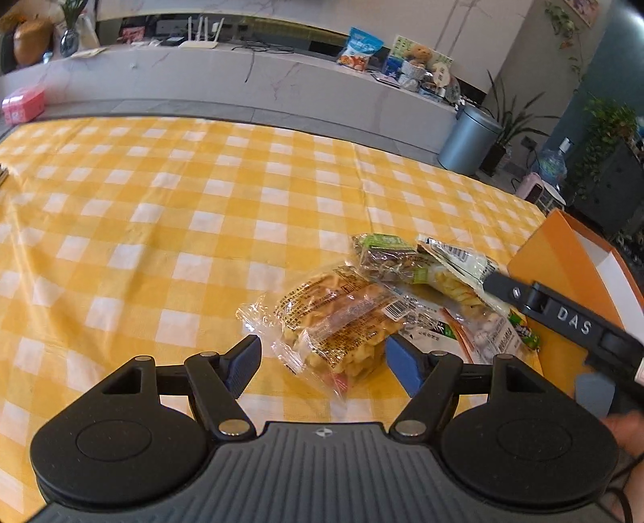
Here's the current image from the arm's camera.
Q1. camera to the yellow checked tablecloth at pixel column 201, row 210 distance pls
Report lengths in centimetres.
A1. 28.3 centimetres

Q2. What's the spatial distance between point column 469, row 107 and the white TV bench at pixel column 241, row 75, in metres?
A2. 1.258 metres

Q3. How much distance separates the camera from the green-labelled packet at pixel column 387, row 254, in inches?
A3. 9.9 inches

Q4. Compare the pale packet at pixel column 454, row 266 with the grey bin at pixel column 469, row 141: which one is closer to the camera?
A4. the pale packet

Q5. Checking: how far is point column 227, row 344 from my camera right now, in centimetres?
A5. 20.6 centimetres

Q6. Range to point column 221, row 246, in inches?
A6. 10.3 inches

